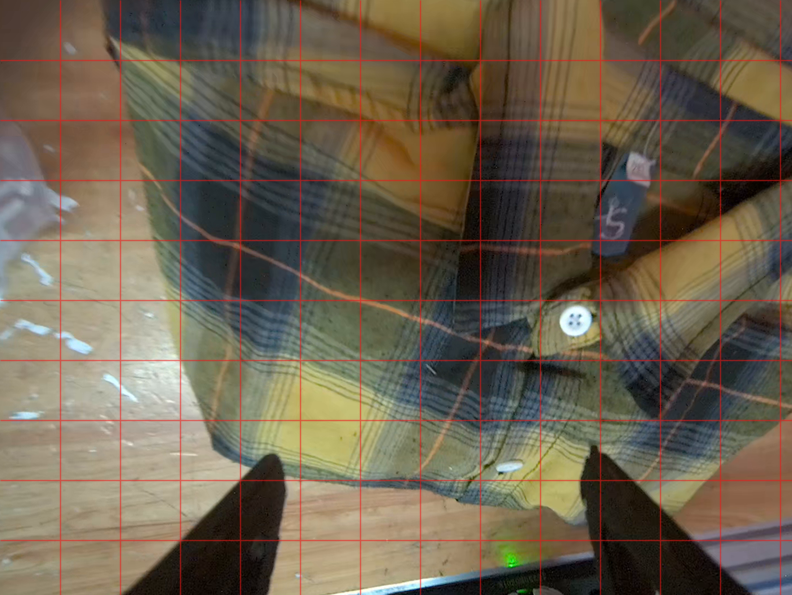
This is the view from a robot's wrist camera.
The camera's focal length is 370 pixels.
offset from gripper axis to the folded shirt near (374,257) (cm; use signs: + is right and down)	(-2.5, -2.9)
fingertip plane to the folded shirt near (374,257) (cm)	6.4
